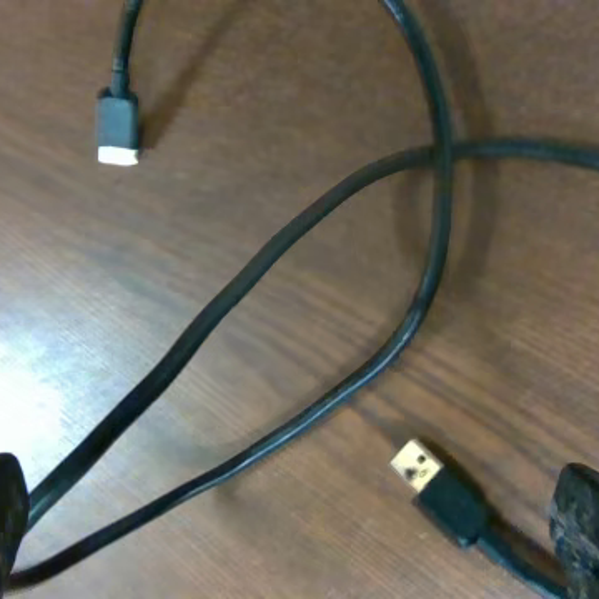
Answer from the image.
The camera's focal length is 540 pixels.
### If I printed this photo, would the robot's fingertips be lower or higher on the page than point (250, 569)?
Higher.

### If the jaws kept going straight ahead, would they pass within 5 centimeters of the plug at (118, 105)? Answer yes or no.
No.

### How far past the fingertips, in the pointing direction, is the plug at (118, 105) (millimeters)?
About 148 millimeters.

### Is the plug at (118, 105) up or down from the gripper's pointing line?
Up.

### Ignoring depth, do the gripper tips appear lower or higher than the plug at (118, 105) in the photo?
Lower.

